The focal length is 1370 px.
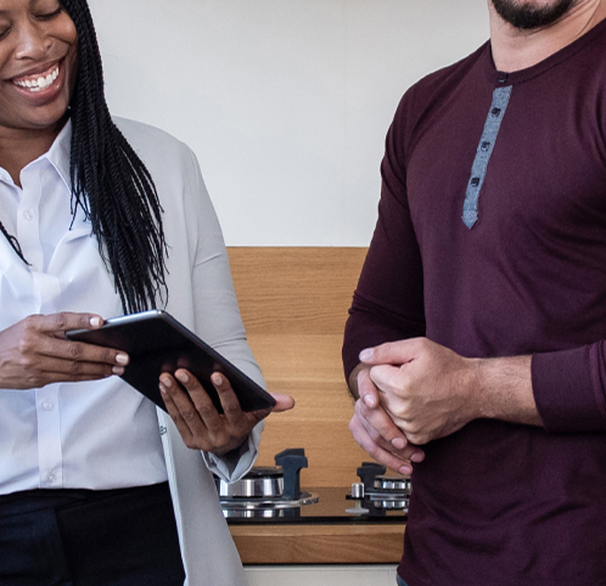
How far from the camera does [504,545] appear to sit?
1365mm

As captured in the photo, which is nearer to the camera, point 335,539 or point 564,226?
point 564,226

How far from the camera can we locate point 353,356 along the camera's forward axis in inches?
66.5

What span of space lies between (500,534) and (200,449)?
364 millimetres

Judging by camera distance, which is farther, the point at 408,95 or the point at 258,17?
the point at 258,17

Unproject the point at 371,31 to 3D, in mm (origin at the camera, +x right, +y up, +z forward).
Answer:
(120, 452, 2369)

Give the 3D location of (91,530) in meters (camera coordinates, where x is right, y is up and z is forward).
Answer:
(-0.23, -0.26, 1.53)

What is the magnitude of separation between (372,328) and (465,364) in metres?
0.33

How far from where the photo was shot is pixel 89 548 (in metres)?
1.52

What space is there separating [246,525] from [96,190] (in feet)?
1.65

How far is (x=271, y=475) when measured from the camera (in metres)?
1.97

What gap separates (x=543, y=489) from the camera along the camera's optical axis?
4.48ft

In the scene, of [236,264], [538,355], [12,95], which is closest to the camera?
[538,355]

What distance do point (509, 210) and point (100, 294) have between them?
0.50m

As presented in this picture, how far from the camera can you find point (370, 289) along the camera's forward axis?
5.60 feet

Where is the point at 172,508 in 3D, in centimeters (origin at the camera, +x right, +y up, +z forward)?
(-15, -25, 160)

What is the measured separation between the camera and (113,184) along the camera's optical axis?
1622 millimetres

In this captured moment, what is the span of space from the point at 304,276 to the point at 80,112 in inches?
30.4

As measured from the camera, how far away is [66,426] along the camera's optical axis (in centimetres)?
155

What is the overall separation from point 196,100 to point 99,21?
21cm

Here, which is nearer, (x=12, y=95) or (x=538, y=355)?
(x=538, y=355)

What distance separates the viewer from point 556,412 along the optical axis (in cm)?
132

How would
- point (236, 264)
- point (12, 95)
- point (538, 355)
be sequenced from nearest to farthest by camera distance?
point (538, 355), point (12, 95), point (236, 264)
